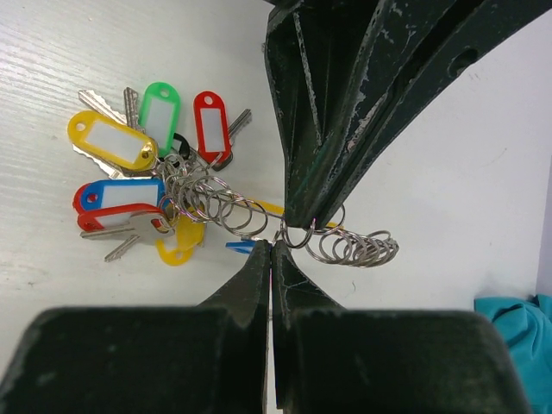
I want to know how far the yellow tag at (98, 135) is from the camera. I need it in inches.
7.5 in, roughly.
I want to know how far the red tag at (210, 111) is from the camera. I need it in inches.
9.0 in, roughly.
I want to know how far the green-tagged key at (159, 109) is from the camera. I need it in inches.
8.3 in, roughly.
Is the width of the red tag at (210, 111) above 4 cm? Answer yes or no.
No.
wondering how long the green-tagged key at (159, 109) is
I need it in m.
0.036 m or so.
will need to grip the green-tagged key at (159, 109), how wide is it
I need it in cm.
I'd estimate 2.3 cm.
